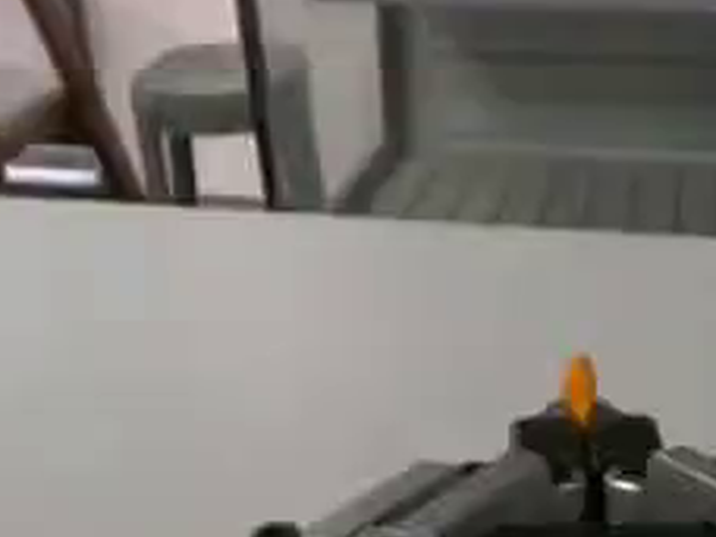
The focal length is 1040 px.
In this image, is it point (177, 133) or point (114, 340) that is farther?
point (177, 133)

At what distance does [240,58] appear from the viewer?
171.0cm

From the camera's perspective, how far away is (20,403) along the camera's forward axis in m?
0.387

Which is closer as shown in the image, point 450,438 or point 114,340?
point 450,438

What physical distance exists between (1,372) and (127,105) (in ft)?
5.631

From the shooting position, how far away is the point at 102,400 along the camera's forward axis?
1.254ft

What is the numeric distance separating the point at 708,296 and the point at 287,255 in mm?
178

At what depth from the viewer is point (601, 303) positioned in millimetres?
396

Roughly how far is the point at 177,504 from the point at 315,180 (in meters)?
0.993

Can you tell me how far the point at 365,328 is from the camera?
40.1 cm

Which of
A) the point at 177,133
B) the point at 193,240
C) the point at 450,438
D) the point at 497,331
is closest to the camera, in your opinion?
the point at 450,438

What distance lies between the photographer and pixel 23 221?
519mm

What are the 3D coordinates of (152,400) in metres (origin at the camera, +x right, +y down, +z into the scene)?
(-0.068, 0.044, 0.378)

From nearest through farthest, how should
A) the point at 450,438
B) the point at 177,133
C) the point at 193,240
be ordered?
1. the point at 450,438
2. the point at 193,240
3. the point at 177,133

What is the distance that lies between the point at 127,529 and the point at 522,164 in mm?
1303

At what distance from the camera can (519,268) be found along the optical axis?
426mm

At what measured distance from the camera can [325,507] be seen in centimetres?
31.8

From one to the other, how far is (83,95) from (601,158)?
789 millimetres

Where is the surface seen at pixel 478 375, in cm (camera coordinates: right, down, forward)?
(4.3, 3.7, 36.5)

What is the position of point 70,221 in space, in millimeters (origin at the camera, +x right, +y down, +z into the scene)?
(-129, -23, 514)

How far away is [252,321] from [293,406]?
6.0cm

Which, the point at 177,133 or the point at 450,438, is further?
the point at 177,133

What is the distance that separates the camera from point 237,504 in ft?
1.064
